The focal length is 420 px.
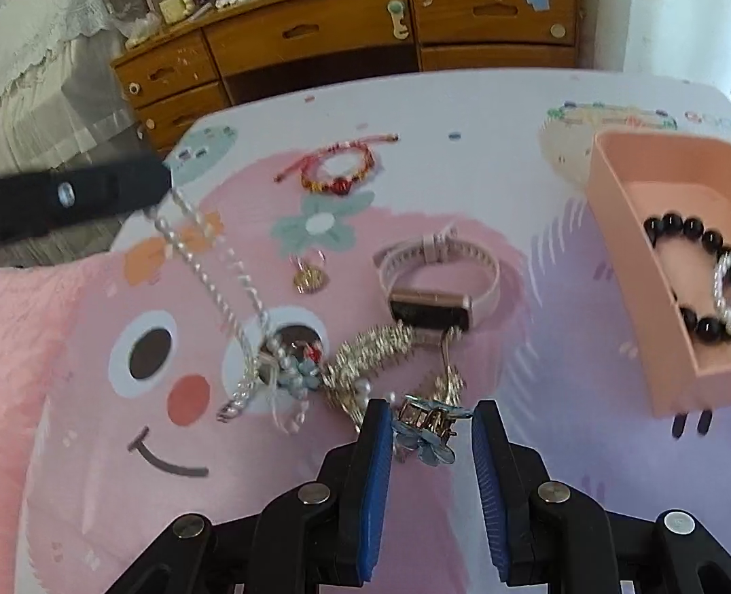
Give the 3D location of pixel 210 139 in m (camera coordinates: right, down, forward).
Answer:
(-0.188, -0.184, 0.446)

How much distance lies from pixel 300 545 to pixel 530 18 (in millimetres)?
929

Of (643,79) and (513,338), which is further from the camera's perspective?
(643,79)

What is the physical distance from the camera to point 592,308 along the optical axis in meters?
0.20

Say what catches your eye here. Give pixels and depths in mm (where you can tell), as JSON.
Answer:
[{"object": "black bead bracelet", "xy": [693, 281]}, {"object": "pink box", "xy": [622, 253], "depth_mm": 199}, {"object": "gold charm", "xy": [310, 278], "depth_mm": 267}, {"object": "wooden dresser", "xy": [344, 30], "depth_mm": 789}, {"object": "small blue flower hair clip", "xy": [429, 423], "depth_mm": 129}, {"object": "ring", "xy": [292, 368]}]

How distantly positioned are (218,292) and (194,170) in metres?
0.20

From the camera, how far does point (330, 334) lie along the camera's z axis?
238 millimetres

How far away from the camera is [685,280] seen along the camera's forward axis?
0.19 m

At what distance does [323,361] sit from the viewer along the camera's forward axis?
0.745 feet

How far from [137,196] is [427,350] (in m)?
0.16

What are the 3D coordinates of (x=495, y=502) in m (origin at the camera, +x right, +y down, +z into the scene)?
(0.027, 0.044, 0.078)

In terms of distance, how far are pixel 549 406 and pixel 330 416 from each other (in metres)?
0.11

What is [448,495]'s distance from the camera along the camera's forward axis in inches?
6.66

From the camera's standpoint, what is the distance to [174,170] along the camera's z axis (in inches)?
16.68

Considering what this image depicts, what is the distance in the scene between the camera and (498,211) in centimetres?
26.6

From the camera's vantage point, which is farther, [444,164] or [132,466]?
[444,164]

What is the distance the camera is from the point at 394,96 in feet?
1.31

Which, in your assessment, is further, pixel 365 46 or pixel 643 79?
pixel 365 46
